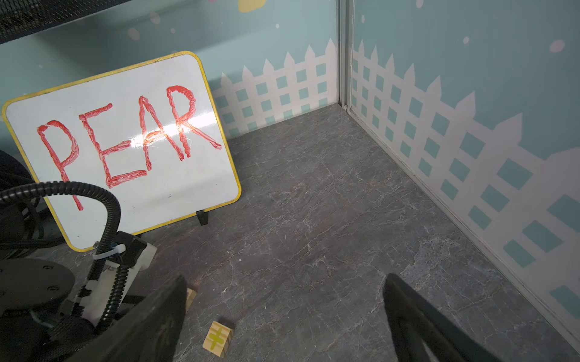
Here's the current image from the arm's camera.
Should the TCP slide left or right to align with the whiteboard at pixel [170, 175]? Answer: left
Operator question: how far should I jog the arm left/right and up/down to center on the plus-sign block at pixel [220, 335]? Answer: left: 8.9 centimetres, then down: 21.6 centimetres
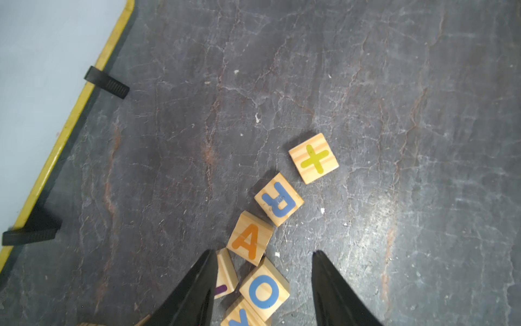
Should the TCP slide left or right to align with the yellow plus? Answer: right
Operator question: how far should I jog the arm left/right and up/down to center on the cube at pixel [264, 287]? Answer: right: 0.2 centimetres, then down: 6.1 centimetres
